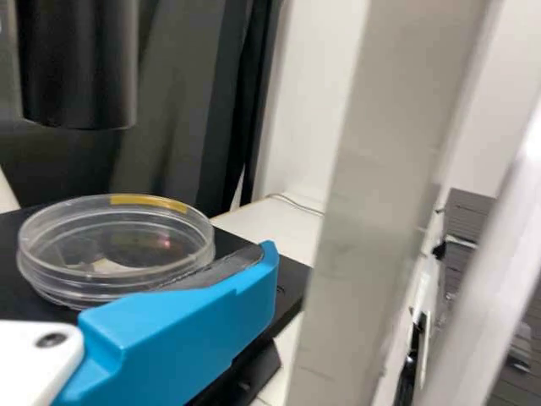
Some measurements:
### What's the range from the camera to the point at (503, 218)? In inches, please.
Close to 6 in.

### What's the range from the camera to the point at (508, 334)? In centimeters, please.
Roughly 14 cm from the viewpoint.

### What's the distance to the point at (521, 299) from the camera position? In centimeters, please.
The depth is 14 cm.

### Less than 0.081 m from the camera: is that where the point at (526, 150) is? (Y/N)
N

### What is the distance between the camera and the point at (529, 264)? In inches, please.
The camera is 5 in from the point at (529, 264).

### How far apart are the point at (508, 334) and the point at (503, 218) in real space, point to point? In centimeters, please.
~4 cm

